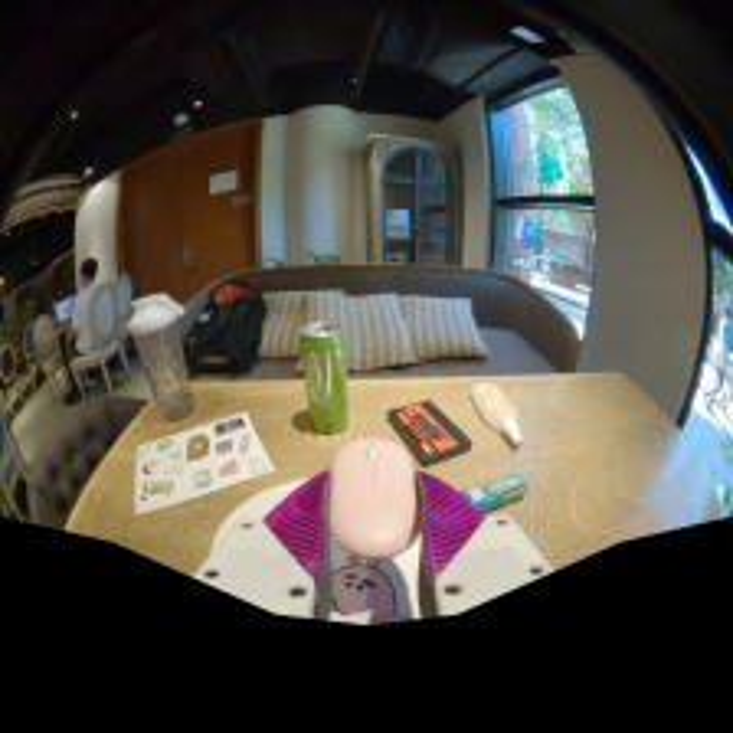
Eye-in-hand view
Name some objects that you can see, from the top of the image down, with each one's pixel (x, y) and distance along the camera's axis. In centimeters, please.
1. glass door cabinet: [410, 184]; 214.7 cm
2. striped pillow: [283, 309]; 132.0 cm
3. striped pillow: [440, 328]; 116.3 cm
4. clear plastic cup: [155, 328]; 34.0 cm
5. gray sofa: [521, 332]; 126.2 cm
6. striped pillow: [374, 332]; 115.1 cm
7. black backpack: [227, 335]; 113.4 cm
8. green soda can: [322, 345]; 34.7 cm
9. white plastic bottle: [489, 400]; 43.6 cm
10. white sticker sheet: [194, 463]; 33.4 cm

